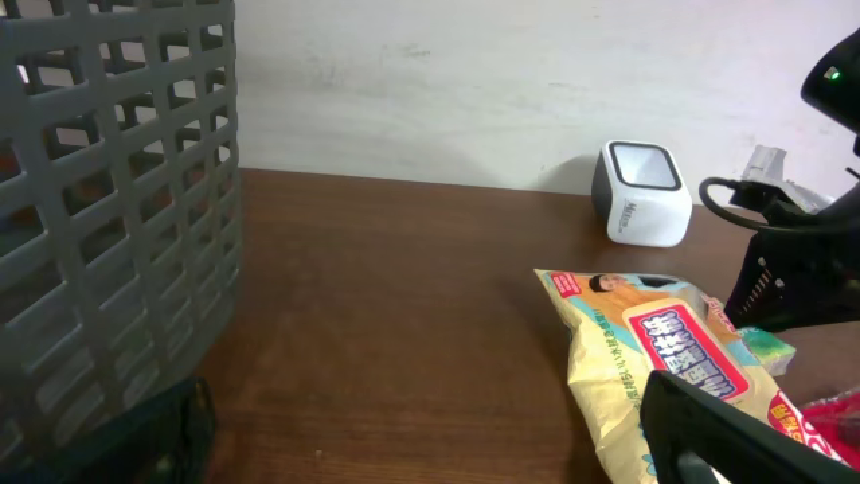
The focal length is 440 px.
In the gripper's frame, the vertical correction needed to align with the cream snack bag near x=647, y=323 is 5 in down.
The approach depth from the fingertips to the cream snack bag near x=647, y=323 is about 7 in.
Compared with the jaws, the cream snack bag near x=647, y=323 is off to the right.
